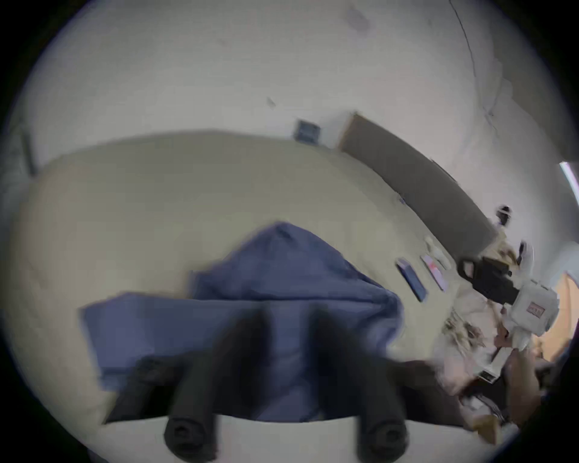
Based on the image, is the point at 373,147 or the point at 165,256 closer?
the point at 165,256

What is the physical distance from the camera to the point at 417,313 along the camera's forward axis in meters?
0.360

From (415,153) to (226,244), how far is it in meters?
1.006

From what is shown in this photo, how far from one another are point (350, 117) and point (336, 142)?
229 mm

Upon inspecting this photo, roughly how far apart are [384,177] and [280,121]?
0.718m

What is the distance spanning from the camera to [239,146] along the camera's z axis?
678mm

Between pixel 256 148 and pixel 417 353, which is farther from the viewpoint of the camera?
pixel 256 148

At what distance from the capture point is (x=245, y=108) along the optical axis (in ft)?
2.480

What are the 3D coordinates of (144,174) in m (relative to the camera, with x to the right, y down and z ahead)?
(-0.432, -0.171, 0.370)

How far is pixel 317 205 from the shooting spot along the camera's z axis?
525 mm

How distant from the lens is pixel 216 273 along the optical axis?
251 millimetres

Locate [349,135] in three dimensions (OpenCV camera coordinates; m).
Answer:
(0.429, -0.705, 1.066)

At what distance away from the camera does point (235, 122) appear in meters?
0.794

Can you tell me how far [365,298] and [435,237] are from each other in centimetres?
73.0

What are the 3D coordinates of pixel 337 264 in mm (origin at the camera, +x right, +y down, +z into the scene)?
(103, 70, 353)

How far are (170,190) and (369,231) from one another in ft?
1.969

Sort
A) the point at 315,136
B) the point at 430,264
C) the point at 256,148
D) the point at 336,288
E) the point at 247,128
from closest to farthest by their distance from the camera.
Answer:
1. the point at 336,288
2. the point at 430,264
3. the point at 256,148
4. the point at 247,128
5. the point at 315,136

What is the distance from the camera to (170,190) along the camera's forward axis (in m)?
0.366

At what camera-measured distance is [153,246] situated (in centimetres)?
25.9

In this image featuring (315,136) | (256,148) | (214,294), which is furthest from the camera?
(315,136)

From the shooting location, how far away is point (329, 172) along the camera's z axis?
0.744 m

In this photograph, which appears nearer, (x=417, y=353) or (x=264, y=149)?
(x=417, y=353)

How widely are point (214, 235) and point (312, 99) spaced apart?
41.19 inches
